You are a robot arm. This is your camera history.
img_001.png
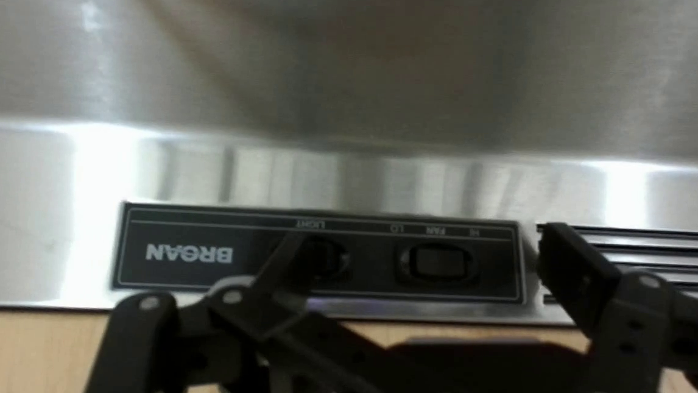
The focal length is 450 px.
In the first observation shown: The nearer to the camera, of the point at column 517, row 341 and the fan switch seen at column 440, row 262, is the point at column 517, row 341.
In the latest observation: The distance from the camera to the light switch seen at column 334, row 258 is 15.9 centimetres.
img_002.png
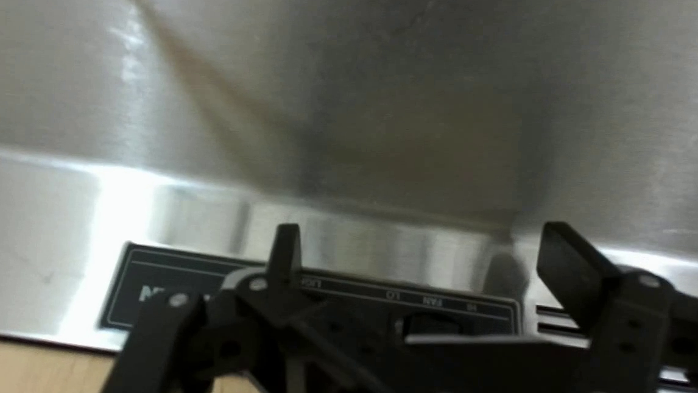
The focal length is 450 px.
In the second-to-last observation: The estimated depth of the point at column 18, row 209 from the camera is 15.2 centimetres.
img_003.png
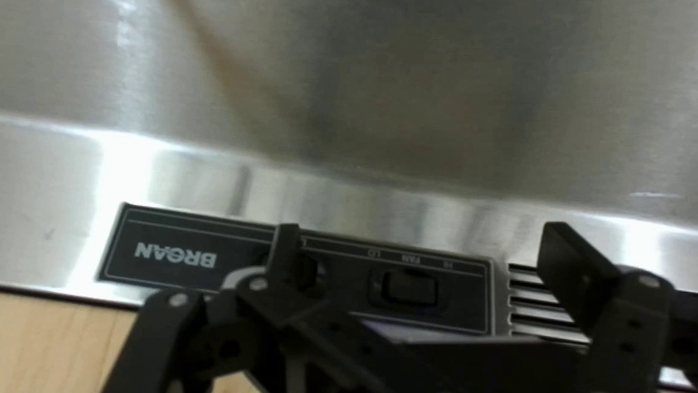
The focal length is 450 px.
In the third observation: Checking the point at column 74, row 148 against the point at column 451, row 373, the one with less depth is the point at column 451, row 373.
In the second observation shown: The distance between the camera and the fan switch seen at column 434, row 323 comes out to 15.9 centimetres.
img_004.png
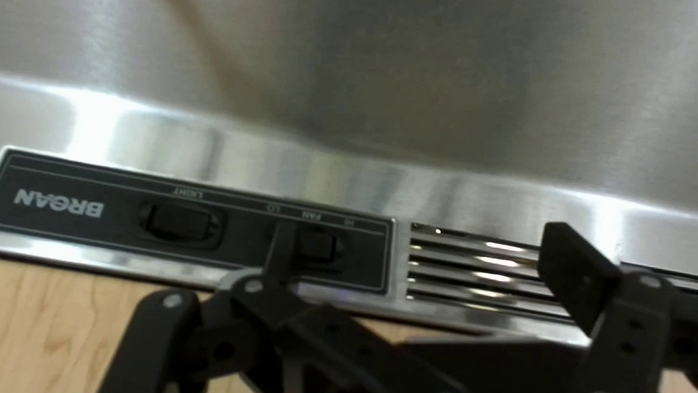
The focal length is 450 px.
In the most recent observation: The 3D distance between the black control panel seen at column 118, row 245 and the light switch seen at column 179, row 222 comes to 2.2 centimetres.
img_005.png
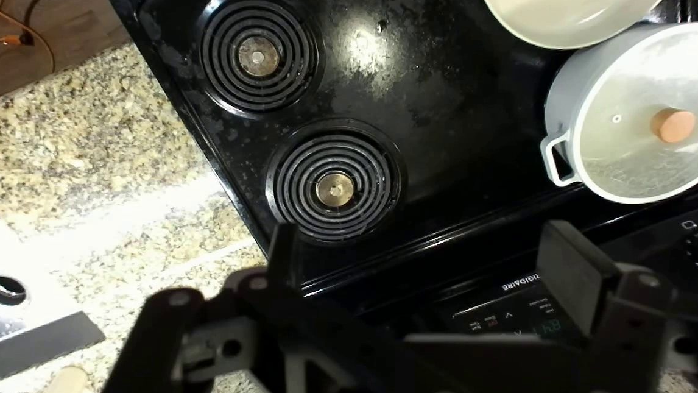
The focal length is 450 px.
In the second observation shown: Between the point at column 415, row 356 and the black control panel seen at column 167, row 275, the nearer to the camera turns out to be the point at column 415, row 356.
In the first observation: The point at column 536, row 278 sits 16.6 centimetres from the camera.
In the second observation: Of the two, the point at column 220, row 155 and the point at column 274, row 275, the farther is the point at column 220, row 155.
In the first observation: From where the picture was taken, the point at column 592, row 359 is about 8.1 centimetres away.
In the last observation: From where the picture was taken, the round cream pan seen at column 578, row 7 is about 62.8 centimetres away.
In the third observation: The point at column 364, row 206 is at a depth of 18.1 centimetres.
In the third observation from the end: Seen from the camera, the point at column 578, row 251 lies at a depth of 13.8 centimetres.
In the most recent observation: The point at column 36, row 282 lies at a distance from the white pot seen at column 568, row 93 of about 110.0 centimetres.
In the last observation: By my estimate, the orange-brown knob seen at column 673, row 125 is 58.2 centimetres from the camera.
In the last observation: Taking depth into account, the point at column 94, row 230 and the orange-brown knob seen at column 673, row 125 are 90.1 centimetres apart.
